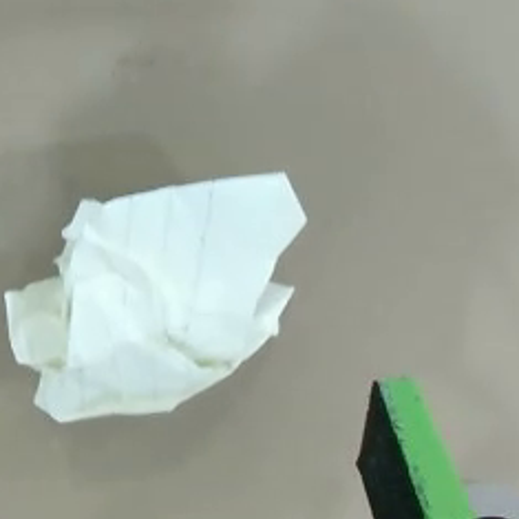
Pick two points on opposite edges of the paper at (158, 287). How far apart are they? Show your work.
Physical span ≈ 4.4 cm
Opposite edges: (144, 193), (176, 405)
Span in pixels = √((176 − 144)² + (405 − 193)²) = 214 px
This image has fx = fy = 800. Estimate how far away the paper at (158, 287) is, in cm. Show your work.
Distance = focal length × physical span ÷ span in pixels = 800 × 4.4 ÷ 214 = 16.4 cm
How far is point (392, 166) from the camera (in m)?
0.183
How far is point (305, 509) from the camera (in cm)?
20.2
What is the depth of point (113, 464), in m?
0.199
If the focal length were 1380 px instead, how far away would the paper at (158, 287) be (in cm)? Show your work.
Distance = focal length × physical span ÷ span in pixels = 1380 × 4.4 ÷ 214 = 28.4 cm
